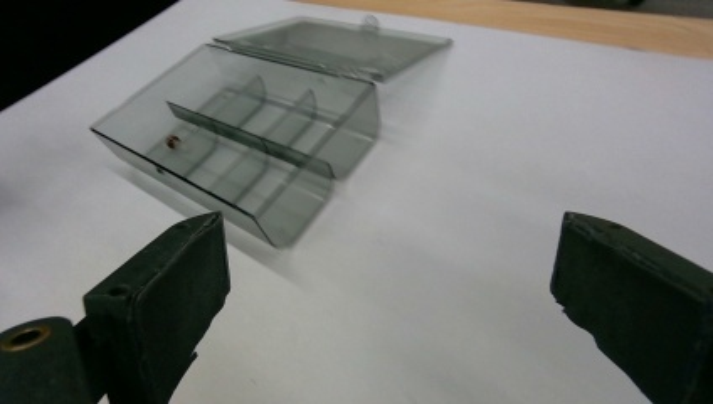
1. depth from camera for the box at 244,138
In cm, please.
27.4 centimetres
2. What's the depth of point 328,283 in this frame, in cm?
20.8 centimetres
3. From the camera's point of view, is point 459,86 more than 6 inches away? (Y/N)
Y
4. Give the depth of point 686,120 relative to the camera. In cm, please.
23.3 centimetres
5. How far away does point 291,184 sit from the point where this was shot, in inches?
7.9 inches
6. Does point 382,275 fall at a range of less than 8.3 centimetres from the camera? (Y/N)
N
